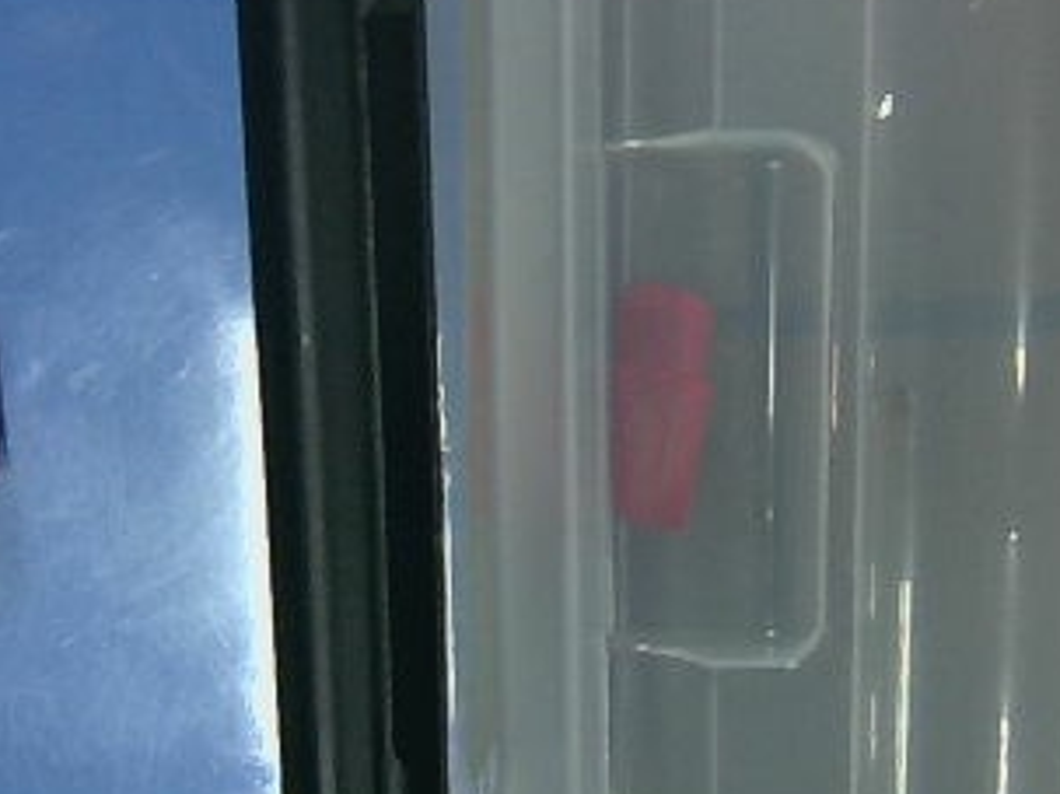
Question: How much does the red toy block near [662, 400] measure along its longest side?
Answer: 5.8 cm

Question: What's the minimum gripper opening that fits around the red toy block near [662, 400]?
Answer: 2.3 cm

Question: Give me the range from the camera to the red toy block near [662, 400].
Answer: 38.9 cm

